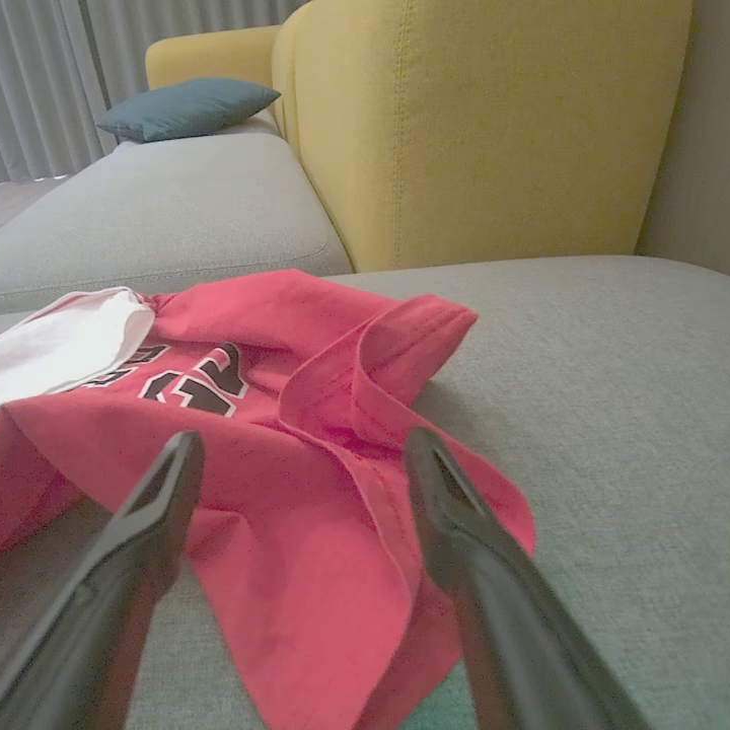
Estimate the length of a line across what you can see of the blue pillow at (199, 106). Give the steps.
Physical size ≈ 54.7 cm
Endpoints: (107, 131), (268, 88)
Size in pixels = sqrt((268 - 107)^2 + (131 - 88)^2) = 167 px
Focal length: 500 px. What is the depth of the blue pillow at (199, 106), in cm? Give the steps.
Depth = focal length * physical size / size in pixels = 500 * 54.7 / 167 = 163.8 cm
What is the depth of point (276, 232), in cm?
63.3
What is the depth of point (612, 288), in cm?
36.0
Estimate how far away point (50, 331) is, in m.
0.309
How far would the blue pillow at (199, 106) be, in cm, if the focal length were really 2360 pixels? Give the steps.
Depth = focal length * physical size / size in pixels = 2360 * 54.7 / 167 = 773.0 cm
